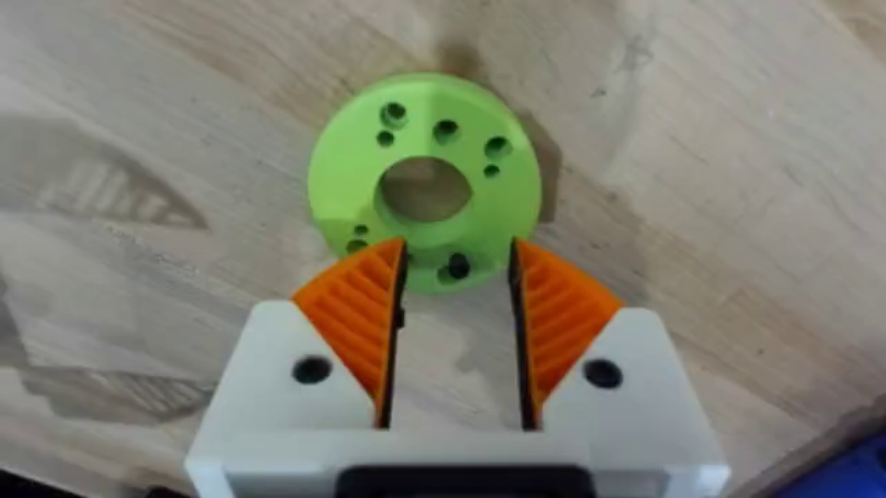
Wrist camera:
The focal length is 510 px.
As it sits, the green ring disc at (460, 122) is 32 mm tall.
